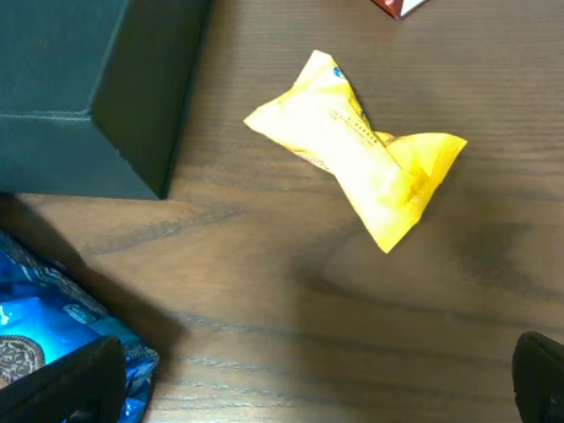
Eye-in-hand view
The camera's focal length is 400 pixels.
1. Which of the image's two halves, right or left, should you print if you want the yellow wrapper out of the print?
left
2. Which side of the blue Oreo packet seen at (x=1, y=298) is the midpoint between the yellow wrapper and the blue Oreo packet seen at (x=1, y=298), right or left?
right
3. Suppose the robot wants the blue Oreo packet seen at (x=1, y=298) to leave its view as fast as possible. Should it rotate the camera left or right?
right
